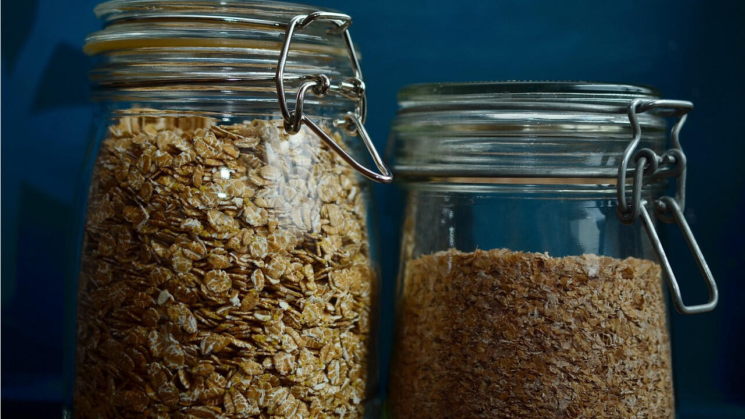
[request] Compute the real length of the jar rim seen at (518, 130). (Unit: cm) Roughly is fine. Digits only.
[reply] 10
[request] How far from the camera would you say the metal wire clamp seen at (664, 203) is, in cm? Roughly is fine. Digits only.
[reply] 39
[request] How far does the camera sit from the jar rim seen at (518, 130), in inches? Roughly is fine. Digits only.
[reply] 15
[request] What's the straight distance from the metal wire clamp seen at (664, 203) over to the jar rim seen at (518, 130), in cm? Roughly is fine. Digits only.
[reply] 6
